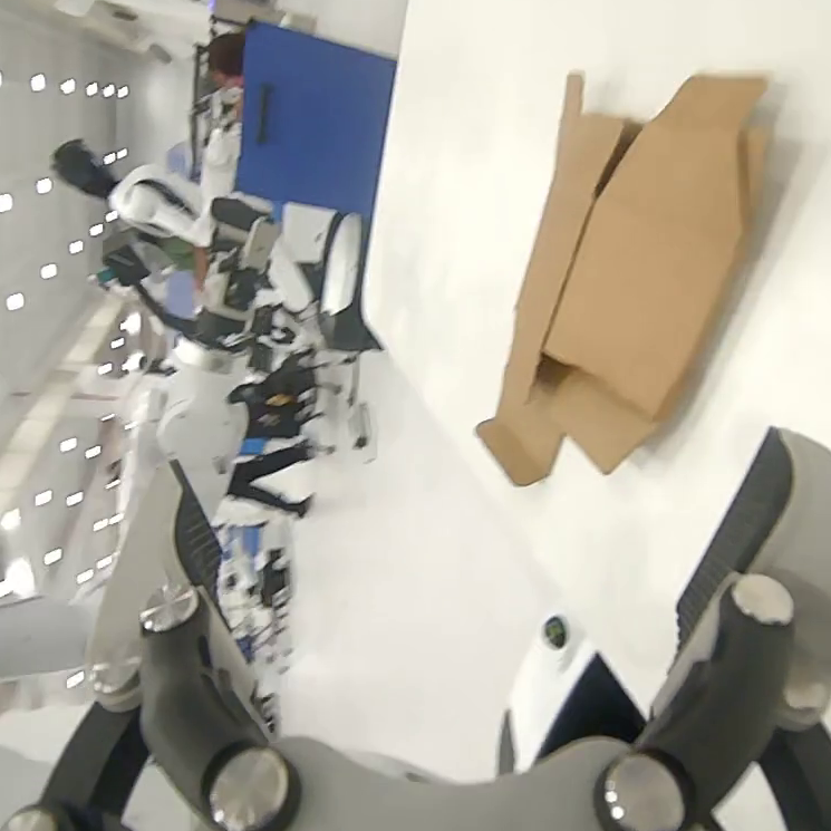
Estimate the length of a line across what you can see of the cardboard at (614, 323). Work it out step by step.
Actual span: about 16.7 cm
Edges: (582, 449), (674, 97)
Span in the image = sqrt((674 - 582)^2 + (449 - 97)^2) = 364 px
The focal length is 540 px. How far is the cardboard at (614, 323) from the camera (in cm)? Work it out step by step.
Depth = focal length * actual span / span in the image = 540 * 16.7 / 364 = 24.8 cm
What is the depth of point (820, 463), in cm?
8.8
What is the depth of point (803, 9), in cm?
19.9
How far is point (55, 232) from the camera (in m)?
6.007
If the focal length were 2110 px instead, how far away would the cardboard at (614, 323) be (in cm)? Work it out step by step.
Depth = focal length * actual span / span in the image = 2110 * 16.7 / 364 = 96.8 cm
